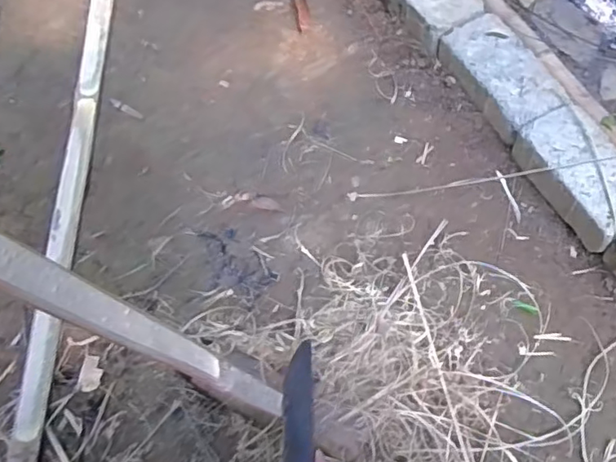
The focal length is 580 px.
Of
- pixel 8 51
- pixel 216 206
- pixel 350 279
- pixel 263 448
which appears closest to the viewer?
pixel 263 448

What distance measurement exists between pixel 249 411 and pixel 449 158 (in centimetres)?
47.2

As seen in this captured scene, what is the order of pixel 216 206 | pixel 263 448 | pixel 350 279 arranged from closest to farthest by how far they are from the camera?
pixel 263 448 → pixel 350 279 → pixel 216 206

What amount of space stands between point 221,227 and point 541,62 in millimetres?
548

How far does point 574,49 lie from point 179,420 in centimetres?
80.3

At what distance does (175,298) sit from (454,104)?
20.18 inches

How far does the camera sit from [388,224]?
84.0cm

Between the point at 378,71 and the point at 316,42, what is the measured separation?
12.0cm

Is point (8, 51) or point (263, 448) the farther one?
point (8, 51)

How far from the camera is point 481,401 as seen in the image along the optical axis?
0.69 m

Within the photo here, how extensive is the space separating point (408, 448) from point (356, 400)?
8.5 centimetres

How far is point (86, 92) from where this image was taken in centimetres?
99.2

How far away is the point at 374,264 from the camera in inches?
31.54

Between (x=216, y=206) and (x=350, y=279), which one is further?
(x=216, y=206)

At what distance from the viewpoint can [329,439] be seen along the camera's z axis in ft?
2.19

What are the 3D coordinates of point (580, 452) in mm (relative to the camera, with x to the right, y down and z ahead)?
(336, 274, 650)

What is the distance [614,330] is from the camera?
724mm

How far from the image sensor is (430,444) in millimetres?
682

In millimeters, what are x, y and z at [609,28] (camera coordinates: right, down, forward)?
(523, -351, 936)

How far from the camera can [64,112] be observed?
97.1 centimetres

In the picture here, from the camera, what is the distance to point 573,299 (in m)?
0.75

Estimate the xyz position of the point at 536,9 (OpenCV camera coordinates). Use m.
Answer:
(0.388, -0.373, 0.935)

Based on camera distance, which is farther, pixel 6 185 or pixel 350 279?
pixel 6 185
